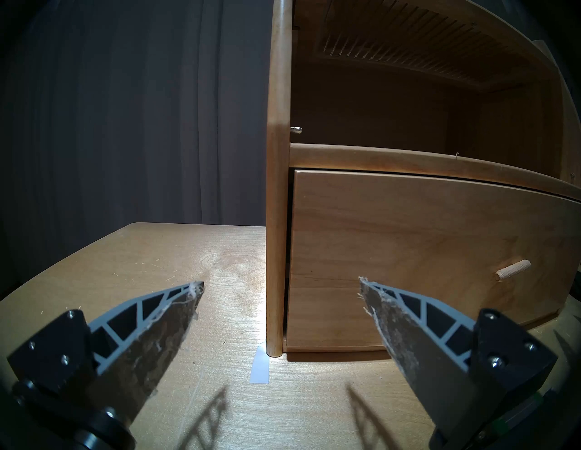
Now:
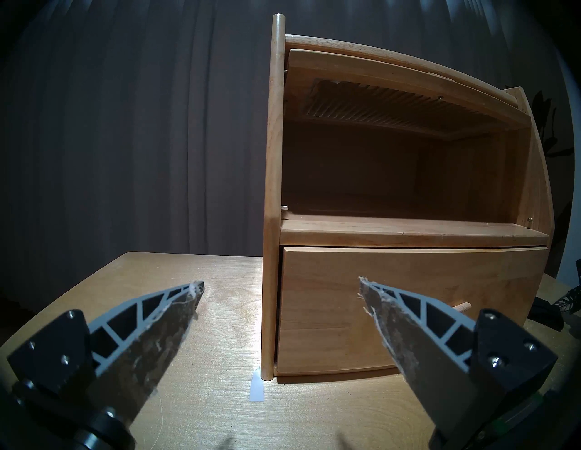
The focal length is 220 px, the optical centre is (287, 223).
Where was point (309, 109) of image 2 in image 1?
[326, 43]
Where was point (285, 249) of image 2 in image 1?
[297, 172]
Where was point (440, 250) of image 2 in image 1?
[499, 185]
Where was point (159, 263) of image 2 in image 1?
[165, 232]
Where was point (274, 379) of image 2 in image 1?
[283, 356]
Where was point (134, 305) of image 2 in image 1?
on the gripper
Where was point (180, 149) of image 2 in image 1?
[190, 121]
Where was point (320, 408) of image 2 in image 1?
[342, 395]
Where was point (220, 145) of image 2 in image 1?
[232, 116]
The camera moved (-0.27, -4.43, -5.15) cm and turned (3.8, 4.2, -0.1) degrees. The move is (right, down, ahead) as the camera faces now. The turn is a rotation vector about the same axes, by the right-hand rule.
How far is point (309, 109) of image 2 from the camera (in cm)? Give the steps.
In image 1: (326, 43)
Lens distortion: too large to triangulate
Depth by eye ≈ 33.7 cm
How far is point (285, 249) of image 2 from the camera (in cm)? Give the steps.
In image 1: (297, 172)
Lens distortion: small
Corrected for the turn = (297, 172) rotated by (-3.8, -4.2, 0.1) degrees = (281, 187)
Shift in y = 187 - 249 = -62 px
Pixels from centre = 187 - 223 = -36 px
Depth = (focal length × move down - pixels from centre × move ahead) / shift = (220 × (-4.43) - (-36) × (-5.15)) / (-62) = (-974.6 - 185.4) / (-62) = -1160 / (-62) = 18.7 cm
